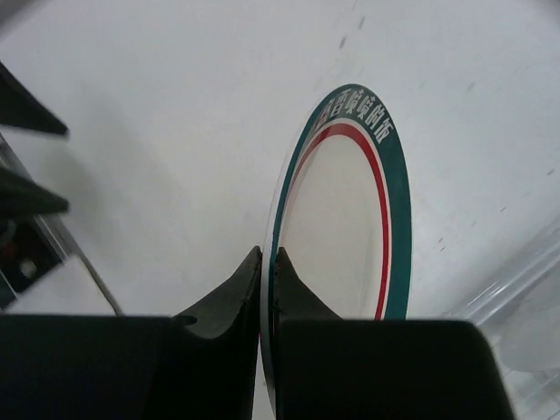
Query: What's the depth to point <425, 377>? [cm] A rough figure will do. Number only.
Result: 3
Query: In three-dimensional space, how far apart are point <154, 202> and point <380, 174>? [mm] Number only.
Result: 346
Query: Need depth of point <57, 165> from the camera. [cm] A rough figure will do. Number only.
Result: 50
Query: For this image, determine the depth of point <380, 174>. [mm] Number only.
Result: 221
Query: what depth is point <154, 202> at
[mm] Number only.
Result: 479
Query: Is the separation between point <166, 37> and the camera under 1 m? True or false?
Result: True.
